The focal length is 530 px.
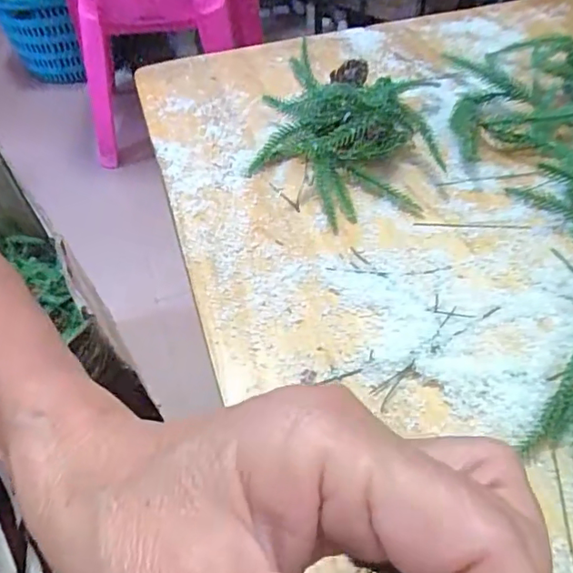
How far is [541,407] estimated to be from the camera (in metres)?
0.25

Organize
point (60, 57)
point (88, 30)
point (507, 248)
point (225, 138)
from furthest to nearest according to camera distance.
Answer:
point (60, 57), point (88, 30), point (225, 138), point (507, 248)

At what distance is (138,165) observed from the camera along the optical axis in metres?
1.60

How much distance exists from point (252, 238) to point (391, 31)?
303 millimetres

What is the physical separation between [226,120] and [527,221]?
0.791ft

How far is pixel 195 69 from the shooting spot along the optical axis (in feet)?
1.57

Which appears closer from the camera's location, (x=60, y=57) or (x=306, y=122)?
(x=306, y=122)

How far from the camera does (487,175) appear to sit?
369 millimetres

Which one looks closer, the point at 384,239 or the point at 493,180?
the point at 384,239

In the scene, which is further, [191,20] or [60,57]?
[60,57]

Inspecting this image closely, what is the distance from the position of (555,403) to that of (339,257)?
0.14 meters

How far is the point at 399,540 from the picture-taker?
0.10m

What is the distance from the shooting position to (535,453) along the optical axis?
0.790ft

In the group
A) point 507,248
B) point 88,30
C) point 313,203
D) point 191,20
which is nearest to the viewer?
point 507,248

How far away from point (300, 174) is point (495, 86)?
0.569ft

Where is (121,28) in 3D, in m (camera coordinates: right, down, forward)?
(-0.450, -0.703, 1.442)

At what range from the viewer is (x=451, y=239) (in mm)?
333

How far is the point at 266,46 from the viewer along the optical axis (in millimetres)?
505

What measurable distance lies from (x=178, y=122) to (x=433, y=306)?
261mm

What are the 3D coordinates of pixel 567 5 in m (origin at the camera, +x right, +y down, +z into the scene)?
(0.294, -0.294, 0.553)

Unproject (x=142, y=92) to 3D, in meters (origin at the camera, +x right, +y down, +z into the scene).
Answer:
(-0.126, -0.170, 0.464)

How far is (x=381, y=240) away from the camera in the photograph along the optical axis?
333 mm

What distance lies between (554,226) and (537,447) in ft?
0.52
